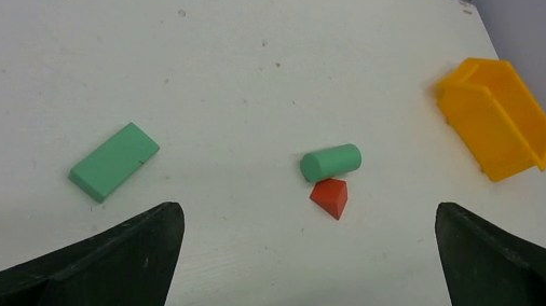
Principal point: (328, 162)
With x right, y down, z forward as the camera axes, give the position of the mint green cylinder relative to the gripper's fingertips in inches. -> (0.2, -0.9, 10.2)
